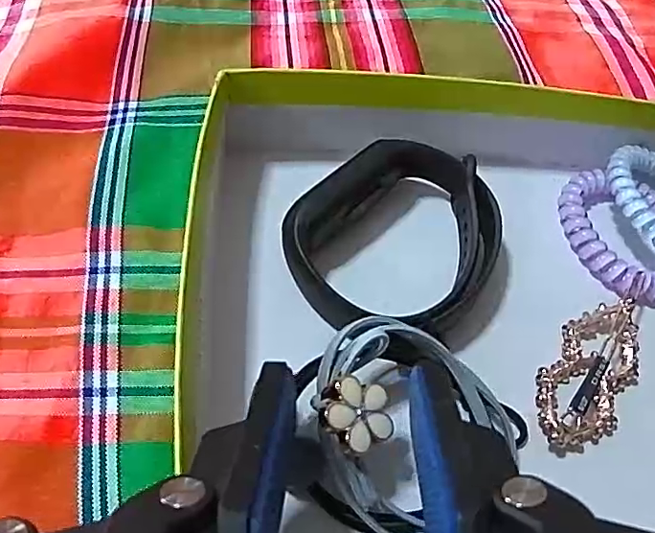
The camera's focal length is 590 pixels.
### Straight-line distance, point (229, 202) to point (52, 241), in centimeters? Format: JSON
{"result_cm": 5}

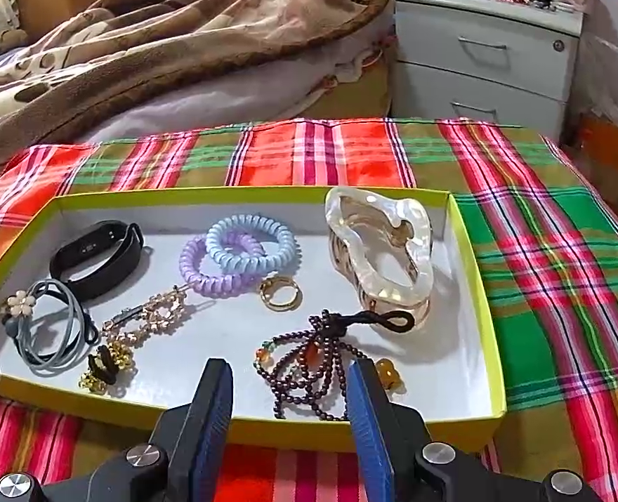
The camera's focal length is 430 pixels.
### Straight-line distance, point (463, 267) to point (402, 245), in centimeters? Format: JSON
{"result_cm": 3}

